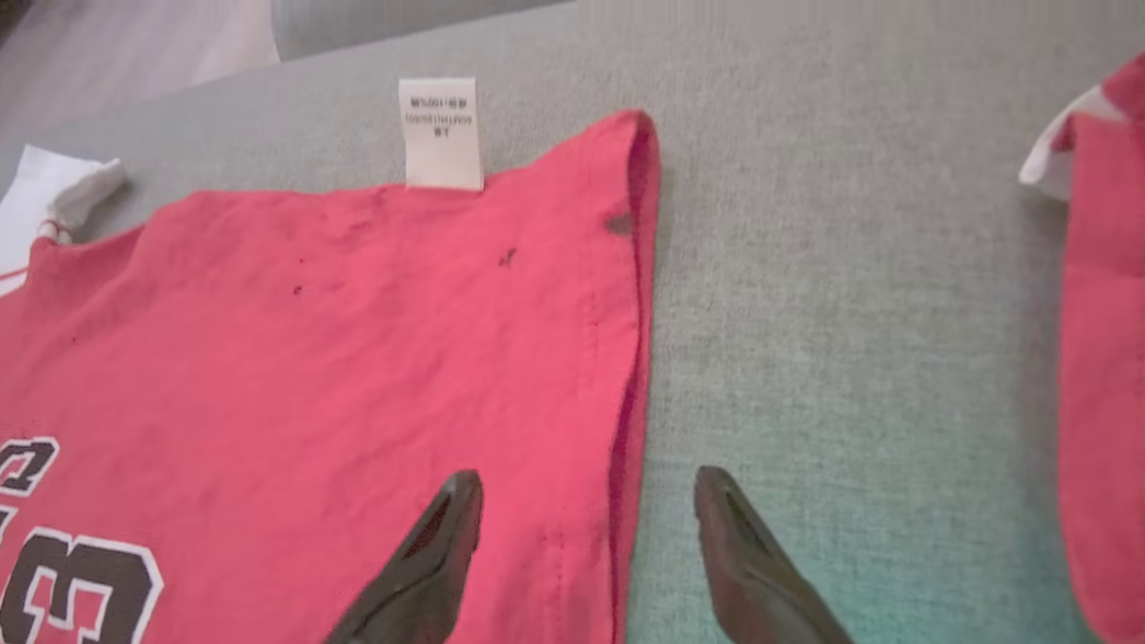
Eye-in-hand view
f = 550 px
width across the white label located at (440, 133)	0.03 m
